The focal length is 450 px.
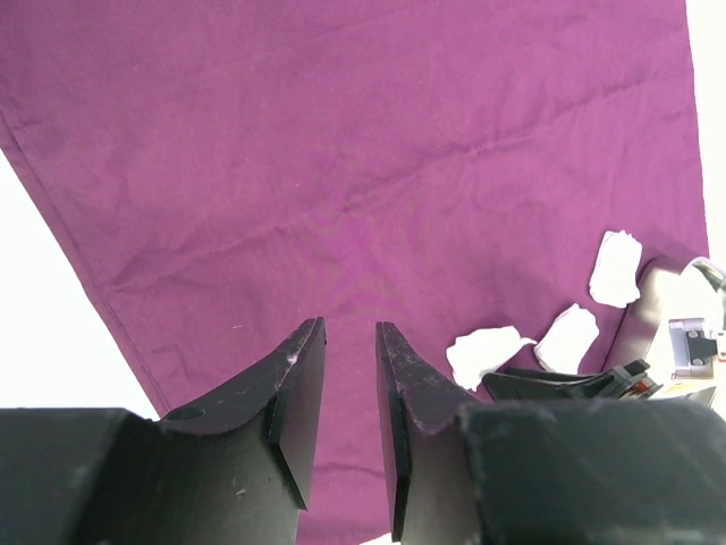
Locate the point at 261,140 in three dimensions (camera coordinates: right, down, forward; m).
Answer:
(-0.075, -0.100, 0.319)

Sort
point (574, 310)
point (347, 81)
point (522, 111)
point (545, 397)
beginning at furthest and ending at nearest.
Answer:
1. point (574, 310)
2. point (522, 111)
3. point (545, 397)
4. point (347, 81)

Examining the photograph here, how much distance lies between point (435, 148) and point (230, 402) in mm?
329

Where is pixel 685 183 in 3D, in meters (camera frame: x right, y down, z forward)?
(0.357, -0.107, 0.491)

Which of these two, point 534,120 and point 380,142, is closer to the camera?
point 380,142

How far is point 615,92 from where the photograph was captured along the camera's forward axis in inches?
16.97

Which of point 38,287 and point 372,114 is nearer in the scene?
point 38,287

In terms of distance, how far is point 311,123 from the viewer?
0.330 meters

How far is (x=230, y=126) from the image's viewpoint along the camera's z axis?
31.0cm

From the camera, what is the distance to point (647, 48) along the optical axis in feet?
1.433

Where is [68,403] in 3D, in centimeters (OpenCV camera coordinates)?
(-20.6, 8.6, 30.4)

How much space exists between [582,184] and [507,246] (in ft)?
0.344

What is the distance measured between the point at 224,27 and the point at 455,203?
0.222 meters

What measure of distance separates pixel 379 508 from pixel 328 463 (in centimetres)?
7.5

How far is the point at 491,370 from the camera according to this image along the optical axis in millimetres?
426

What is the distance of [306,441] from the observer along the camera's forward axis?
117 millimetres

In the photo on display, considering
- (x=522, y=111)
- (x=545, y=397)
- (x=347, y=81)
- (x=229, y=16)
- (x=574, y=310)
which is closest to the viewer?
(x=229, y=16)

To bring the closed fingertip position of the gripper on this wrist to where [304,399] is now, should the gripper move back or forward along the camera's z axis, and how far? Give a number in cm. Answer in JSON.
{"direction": "back", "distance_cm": 3.5}

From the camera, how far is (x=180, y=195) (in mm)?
306

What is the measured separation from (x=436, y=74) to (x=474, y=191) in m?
0.102

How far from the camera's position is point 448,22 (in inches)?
14.03

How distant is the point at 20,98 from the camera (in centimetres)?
26.4

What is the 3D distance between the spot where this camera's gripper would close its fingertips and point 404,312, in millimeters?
241

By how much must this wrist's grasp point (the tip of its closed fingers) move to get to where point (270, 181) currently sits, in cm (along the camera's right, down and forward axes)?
(-6.4, -8.8, 17.6)

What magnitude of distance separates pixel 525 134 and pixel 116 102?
0.328 m

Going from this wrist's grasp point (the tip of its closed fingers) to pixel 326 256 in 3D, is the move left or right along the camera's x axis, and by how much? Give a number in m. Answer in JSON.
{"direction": "left", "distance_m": 0.026}

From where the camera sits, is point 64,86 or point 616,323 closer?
point 64,86
